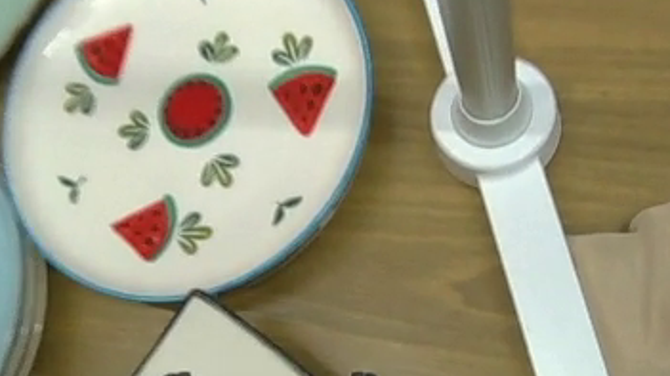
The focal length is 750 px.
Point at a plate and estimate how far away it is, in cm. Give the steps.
Position in the image: (186, 126)
Opposite edges: (7, 174), (370, 53)
Size in pixels = √((370 − 7)² + (174 − 53)²) = 383 px
Actual size ≈ 20.3 cm
Distance from the camera = focal length × actual size / size in pixels = 750 × 20.3 / 383 = 39.8 cm
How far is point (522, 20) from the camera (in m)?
0.376
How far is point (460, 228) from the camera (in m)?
0.364
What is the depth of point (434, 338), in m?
0.358
